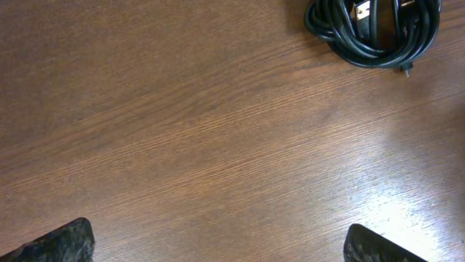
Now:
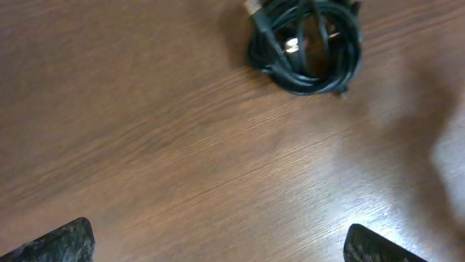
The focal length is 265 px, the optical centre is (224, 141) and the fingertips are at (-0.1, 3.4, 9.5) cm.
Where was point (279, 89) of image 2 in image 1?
[338, 60]
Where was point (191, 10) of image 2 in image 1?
out of view
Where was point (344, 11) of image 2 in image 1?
out of view
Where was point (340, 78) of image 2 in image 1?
[408, 52]
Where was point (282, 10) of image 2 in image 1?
out of view
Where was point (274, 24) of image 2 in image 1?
out of view
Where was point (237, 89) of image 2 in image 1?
[292, 57]
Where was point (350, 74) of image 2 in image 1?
[421, 49]
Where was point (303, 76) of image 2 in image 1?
[367, 47]
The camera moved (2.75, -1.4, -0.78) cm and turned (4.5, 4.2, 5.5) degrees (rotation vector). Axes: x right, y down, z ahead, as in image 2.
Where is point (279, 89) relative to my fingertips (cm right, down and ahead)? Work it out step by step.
Same point in image 1: (338, 60)
Lens distortion: small
Without the rotation = (338, 60) rotated by (-4.5, -4.2, -5.5) degrees = (307, 75)
Parallax in x = 307 - 279 = 28 px
Pixels from centre = 307 - 224 = 83 px
Depth = (focal length · move right - pixels from centre · move ahead) / parallax = (265 · 2.75 - 83 · (-0.78)) / 28 = (728.75 - (-64.74)) / 28 = 793.49 / 28 = 28.3 cm
Right of the camera = (x - centre x) · depth / focal length = (279 - 224) · 28.3 / 265 = 5.9 cm
Down from the camera = (y - centre y) · depth / focal length = (89 - 141) · 28.3 / 265 = -5.6 cm
From the fingertips = (right, down, depth) - fingertips = (5.9, -5.6, 28.3) - (-0.1, 3.4, 9.5) = (6.0, -9.0, 18.8) cm
Between the fingers? no
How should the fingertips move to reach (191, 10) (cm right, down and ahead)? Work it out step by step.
Same point in image 1: out of view, so can't triangulate
Depth ≈ 28.1 cm
Right of the camera ≈ -3.5 cm
Down from the camera ≈ -14.1 cm
From the fingertips = (right, down, depth) - fingertips = (-3.5, -14.1, 28.1) - (-0.1, 3.4, 9.5) = (-3.4, -17.5, 18.6) cm
Between the fingers? no
